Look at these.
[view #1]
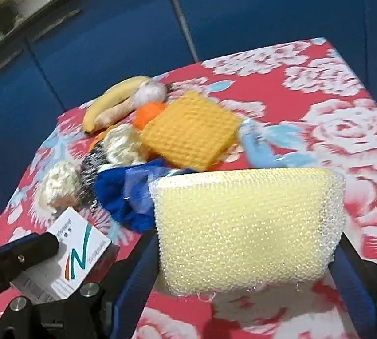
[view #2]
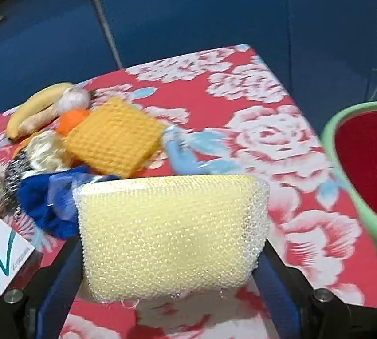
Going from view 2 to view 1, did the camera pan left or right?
Left.
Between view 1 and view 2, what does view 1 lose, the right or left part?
Right.
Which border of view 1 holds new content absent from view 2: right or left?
Left.
